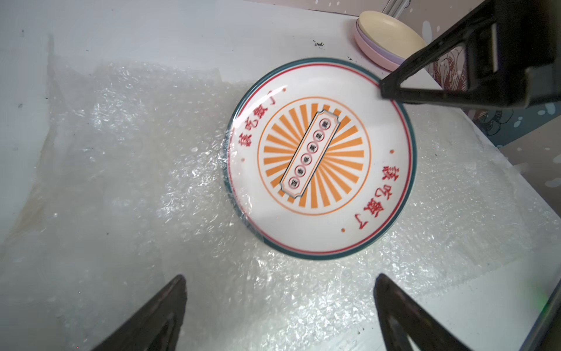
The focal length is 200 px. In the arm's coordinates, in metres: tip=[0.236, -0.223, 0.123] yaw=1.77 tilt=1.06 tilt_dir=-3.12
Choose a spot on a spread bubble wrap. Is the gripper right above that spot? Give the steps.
Spread bubble wrap: pixel (136, 182)
Where the gripper would land: (244, 293)
Gap right in the image ≈ -0.118 m
Gap up in the image ≈ 0.090 m
Image right, in the arm's axes = (cos(yaw), sin(yaw)) = (cos(1.77), sin(1.77)) = (-0.198, 0.980)
Image up, in the arm's axes = (-sin(yaw), cos(yaw)) = (-0.980, -0.198)
Move = gap right * image right + gap up * image up = -0.118 * (-0.198, 0.980) + 0.090 * (-0.980, -0.198) = (-0.065, -0.133) m
Goal = tip + move = (0.236, -0.223) + (-0.065, -0.133) = (0.171, -0.356) m
Length of the move = sqrt((-0.065)^2 + (-0.133)^2) = 0.148 m
Lined up (within 0.02 m)? 0.148 >= 0.02, so no
